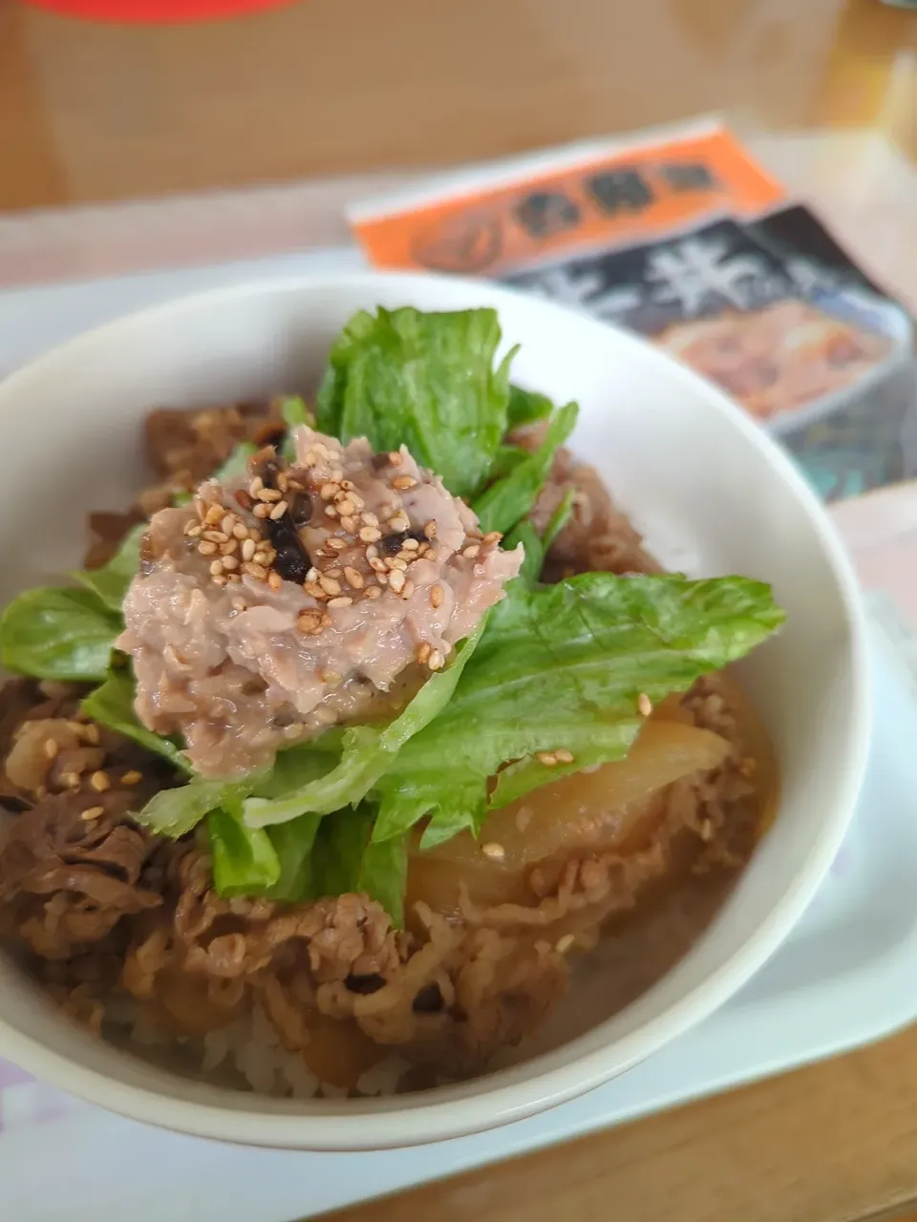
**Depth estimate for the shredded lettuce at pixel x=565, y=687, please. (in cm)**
Around 22.1cm.

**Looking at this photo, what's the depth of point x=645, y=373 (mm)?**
Around 267mm.

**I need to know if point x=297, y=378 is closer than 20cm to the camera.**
No.

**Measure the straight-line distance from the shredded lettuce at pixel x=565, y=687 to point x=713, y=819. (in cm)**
Around 3.2cm.

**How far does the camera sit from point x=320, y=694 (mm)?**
Around 201mm.

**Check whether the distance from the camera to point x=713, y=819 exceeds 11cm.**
Yes.

